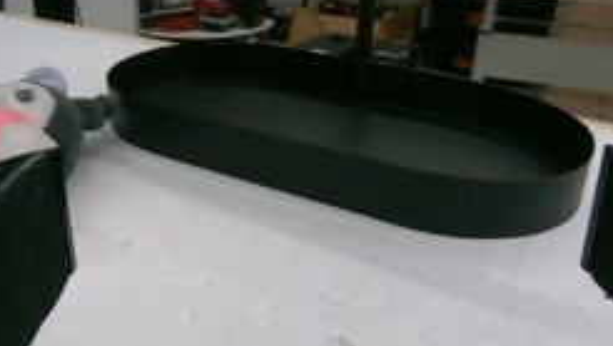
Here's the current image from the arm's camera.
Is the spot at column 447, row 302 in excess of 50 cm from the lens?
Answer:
no
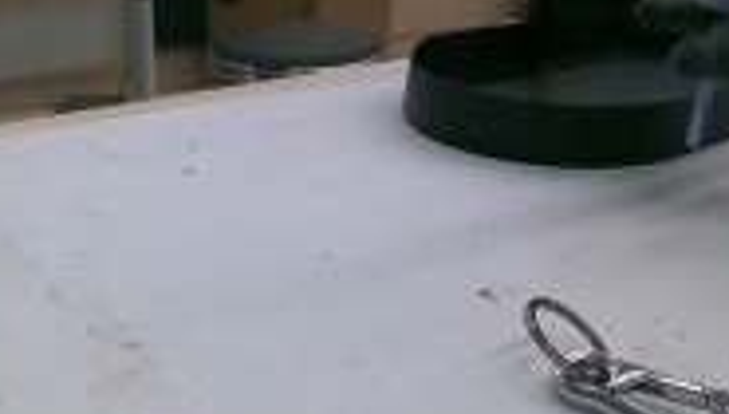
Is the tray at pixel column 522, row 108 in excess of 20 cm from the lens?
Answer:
yes
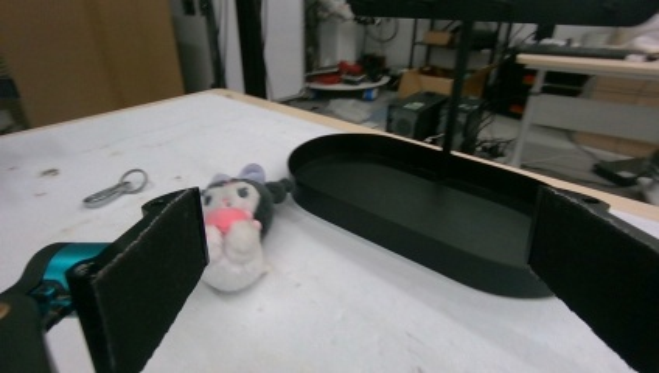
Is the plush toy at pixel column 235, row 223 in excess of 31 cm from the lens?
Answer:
no
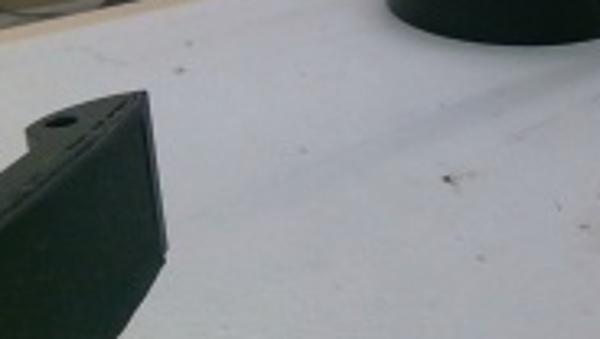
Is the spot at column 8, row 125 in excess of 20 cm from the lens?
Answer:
yes
